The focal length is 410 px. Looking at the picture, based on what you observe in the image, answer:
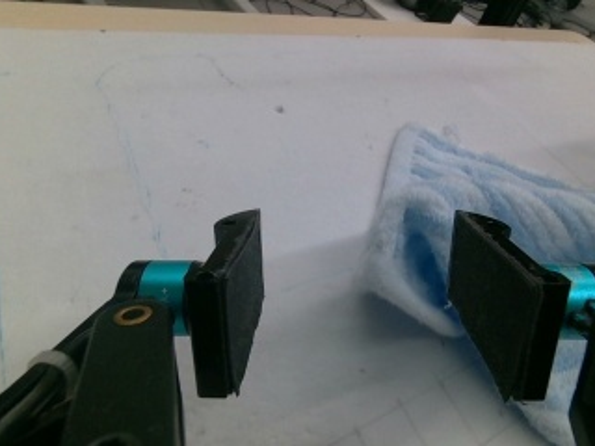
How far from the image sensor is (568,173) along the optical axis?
0.276 metres

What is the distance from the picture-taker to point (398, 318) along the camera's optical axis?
166 mm

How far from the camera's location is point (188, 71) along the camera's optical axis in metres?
0.251

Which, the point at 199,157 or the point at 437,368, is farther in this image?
the point at 199,157

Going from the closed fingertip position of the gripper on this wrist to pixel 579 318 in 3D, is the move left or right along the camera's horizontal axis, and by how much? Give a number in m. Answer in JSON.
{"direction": "right", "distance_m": 0.035}

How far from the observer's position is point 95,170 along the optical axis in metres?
0.182

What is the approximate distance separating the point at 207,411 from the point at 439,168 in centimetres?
18.4

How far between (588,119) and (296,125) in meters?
0.286

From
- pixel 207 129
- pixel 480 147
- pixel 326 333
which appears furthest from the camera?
pixel 480 147

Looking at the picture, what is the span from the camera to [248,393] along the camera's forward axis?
13.4cm

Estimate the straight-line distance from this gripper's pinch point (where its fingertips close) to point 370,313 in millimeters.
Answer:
61

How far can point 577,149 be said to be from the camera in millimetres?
304

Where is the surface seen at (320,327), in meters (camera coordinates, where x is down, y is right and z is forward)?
(0.040, 0.009, 0.155)

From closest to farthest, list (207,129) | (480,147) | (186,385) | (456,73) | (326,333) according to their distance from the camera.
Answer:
1. (186,385)
2. (326,333)
3. (207,129)
4. (480,147)
5. (456,73)

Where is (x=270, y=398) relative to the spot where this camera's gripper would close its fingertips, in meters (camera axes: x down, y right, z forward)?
(0.051, -0.024, 0.021)

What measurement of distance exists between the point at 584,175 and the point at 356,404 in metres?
0.253

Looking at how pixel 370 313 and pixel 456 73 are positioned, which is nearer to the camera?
pixel 370 313

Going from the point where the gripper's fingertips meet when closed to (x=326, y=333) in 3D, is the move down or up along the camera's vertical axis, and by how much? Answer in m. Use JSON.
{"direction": "down", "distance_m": 0.035}

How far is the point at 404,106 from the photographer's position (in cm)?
28.4

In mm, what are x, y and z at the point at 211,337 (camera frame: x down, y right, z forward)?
(20, -15, 72)

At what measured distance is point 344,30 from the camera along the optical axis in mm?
351

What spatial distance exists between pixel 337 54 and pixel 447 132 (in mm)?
108

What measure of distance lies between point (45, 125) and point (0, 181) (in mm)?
39

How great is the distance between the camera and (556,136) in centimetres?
31.0

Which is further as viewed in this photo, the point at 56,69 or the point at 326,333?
the point at 56,69

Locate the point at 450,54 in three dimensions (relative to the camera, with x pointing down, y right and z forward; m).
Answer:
(-0.157, 0.144, 0.369)

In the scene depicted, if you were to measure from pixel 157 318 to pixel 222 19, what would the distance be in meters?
0.298
